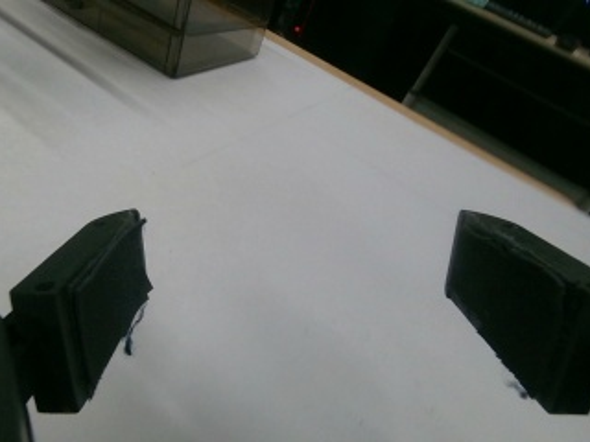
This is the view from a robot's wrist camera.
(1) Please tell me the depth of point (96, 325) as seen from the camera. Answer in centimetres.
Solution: Estimated at 7.0 cm.
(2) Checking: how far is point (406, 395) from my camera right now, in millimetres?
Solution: 177 mm.
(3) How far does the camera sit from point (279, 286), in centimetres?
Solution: The camera is 19.5 cm from point (279, 286).
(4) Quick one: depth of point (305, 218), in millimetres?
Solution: Around 242 mm.
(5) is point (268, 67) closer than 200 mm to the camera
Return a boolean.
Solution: false
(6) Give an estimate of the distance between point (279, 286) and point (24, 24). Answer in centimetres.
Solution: Just about 28.8 cm.
